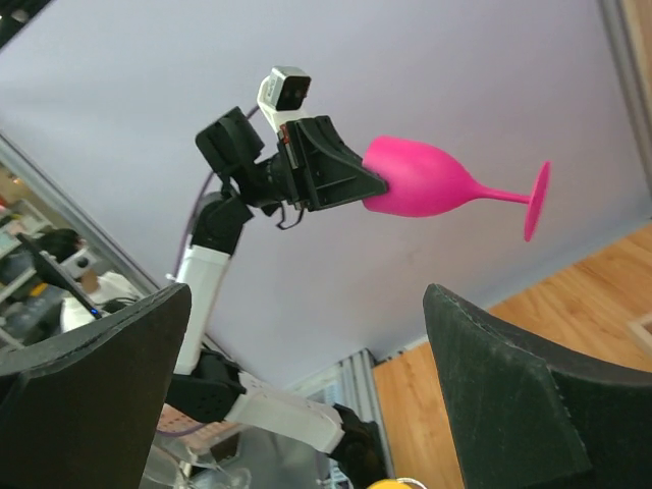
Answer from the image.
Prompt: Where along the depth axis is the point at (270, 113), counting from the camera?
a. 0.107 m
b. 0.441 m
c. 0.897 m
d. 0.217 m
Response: b

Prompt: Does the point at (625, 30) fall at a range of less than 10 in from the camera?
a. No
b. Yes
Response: a

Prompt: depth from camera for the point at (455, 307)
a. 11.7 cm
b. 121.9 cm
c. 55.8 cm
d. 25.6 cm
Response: a

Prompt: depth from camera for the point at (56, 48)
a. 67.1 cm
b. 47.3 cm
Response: a

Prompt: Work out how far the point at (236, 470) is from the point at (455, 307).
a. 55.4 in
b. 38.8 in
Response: b

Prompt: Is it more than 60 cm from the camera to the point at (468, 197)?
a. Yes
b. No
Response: b

